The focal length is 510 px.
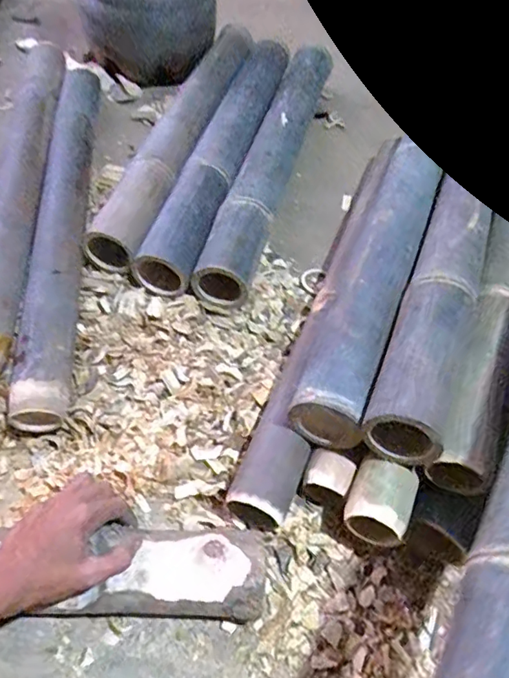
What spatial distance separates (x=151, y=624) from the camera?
48.2cm

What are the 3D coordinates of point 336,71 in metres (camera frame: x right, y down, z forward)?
(0.153, -0.497, 0.955)

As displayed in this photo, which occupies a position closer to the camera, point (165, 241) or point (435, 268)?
point (435, 268)

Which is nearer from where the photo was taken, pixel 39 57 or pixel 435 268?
pixel 435 268

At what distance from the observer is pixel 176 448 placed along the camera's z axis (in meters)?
0.55

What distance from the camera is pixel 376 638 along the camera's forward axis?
1.562 ft

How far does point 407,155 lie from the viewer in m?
0.67

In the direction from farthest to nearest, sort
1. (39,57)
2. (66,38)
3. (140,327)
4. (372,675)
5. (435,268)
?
(66,38)
(39,57)
(140,327)
(435,268)
(372,675)

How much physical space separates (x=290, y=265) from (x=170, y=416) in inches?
10.85

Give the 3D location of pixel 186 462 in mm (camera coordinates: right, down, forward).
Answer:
(-72, 130, 541)

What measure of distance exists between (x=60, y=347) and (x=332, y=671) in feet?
1.36

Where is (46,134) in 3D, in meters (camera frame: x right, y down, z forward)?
(-0.287, -0.282, 0.709)

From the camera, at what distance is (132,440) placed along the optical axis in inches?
21.61

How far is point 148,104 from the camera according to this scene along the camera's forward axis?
846mm

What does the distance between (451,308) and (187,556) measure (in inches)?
13.33

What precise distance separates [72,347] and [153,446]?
14.7 centimetres

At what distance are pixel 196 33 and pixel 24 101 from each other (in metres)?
0.30

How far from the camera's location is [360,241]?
1.991ft

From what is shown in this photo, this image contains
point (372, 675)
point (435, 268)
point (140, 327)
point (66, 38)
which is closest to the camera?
point (372, 675)

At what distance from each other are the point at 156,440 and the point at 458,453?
303mm

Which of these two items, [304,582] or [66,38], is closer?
[304,582]

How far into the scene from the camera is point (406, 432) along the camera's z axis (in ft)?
1.48

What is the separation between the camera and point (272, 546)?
0.51m
